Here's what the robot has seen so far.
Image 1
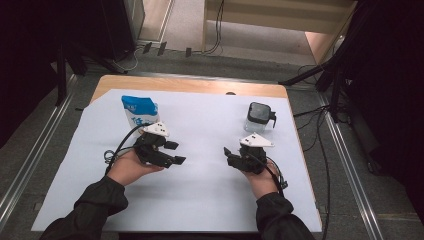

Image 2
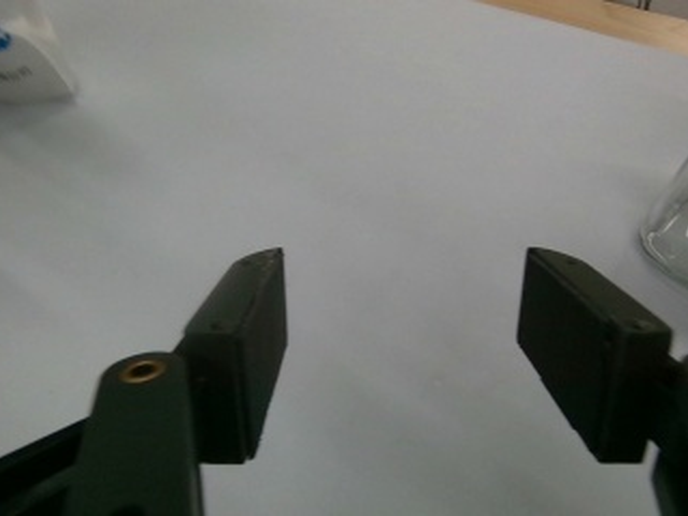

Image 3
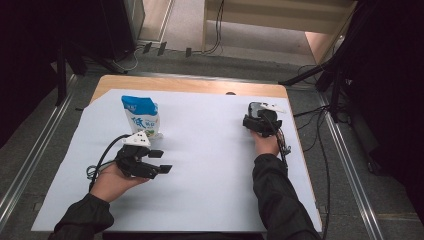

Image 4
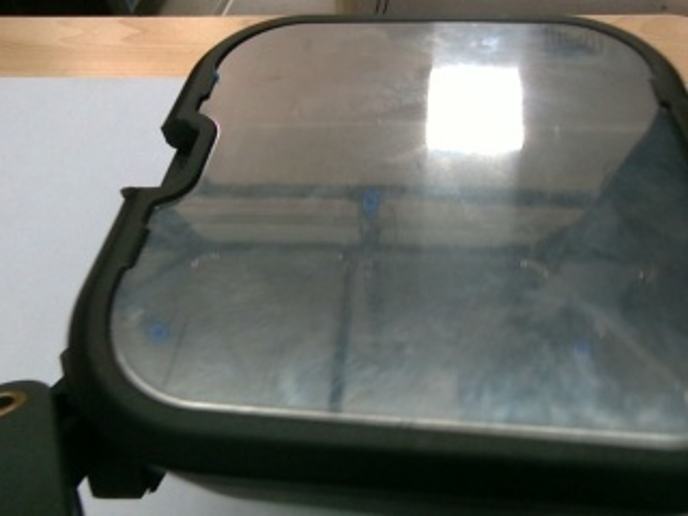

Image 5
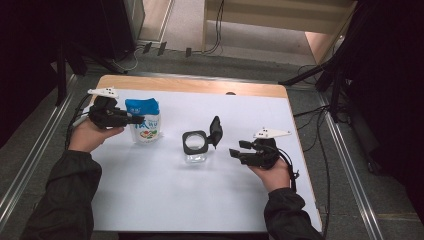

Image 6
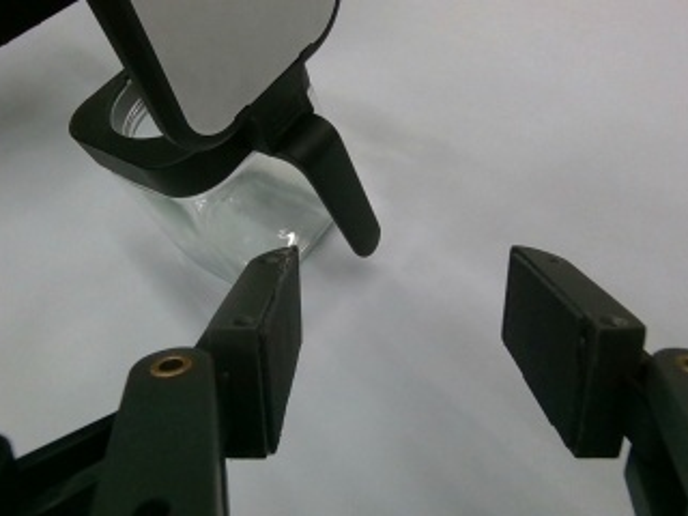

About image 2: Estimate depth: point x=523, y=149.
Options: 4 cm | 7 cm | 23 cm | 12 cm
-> 23 cm
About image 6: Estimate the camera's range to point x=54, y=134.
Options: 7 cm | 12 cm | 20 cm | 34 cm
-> 34 cm
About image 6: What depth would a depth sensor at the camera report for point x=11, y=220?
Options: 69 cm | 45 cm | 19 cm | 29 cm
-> 29 cm
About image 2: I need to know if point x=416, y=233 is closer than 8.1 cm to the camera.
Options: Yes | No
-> No
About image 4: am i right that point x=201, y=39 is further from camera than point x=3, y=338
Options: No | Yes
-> Yes
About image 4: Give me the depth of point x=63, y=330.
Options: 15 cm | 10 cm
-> 15 cm
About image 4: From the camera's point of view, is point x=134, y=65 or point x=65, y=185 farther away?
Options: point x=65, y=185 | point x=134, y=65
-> point x=134, y=65
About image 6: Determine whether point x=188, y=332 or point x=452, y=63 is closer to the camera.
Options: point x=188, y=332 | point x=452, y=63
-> point x=188, y=332
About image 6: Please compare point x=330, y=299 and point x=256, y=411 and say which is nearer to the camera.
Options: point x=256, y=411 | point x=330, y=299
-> point x=256, y=411
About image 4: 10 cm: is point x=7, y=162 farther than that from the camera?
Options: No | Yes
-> Yes
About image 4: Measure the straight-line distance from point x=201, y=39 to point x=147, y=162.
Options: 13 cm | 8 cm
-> 13 cm
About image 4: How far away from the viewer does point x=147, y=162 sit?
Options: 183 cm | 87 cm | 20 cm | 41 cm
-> 20 cm
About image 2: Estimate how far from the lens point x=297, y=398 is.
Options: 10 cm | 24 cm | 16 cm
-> 16 cm
